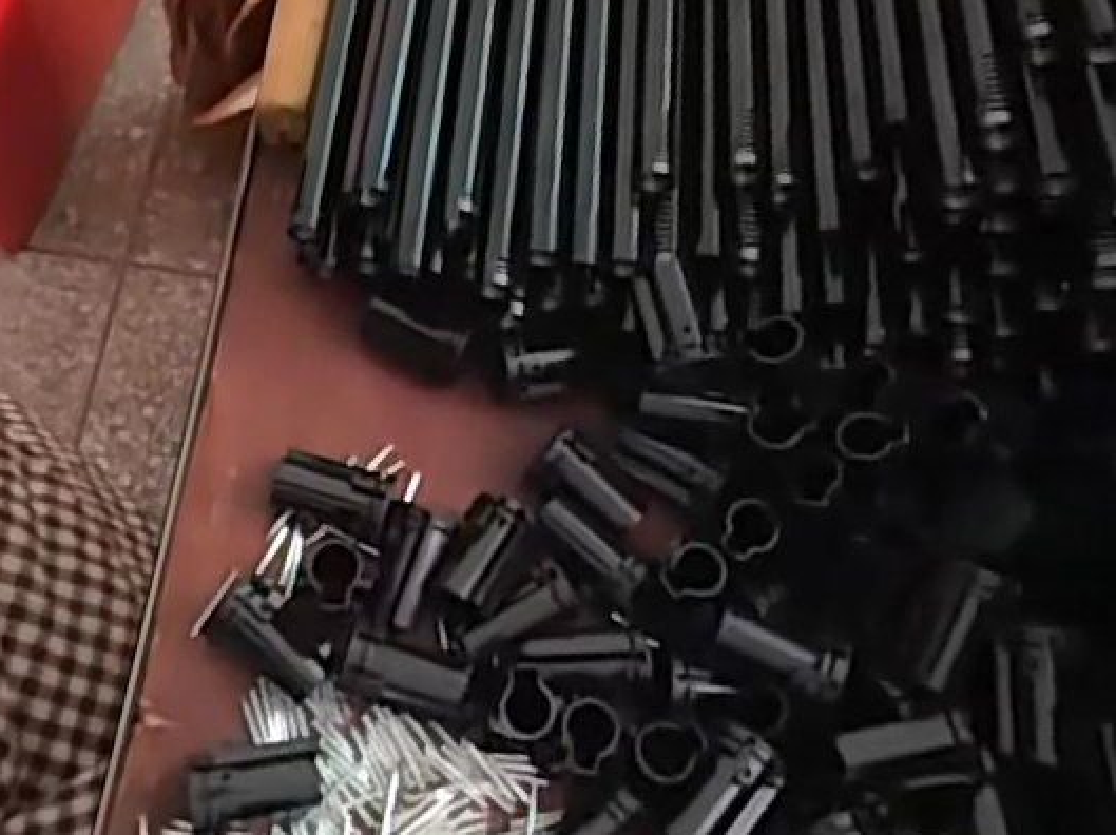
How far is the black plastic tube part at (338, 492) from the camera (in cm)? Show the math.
Edge pixels: (272, 473), (389, 513)
Actual size: about 3.7 cm
Size in the image = sqrt((389 - 272)^2 + (513 - 473)^2) = 124 px
Focal length: about 1210 px
Distance = focal length * actual size / size in the image = 1210 * 3.7 / 124 = 36.1 cm
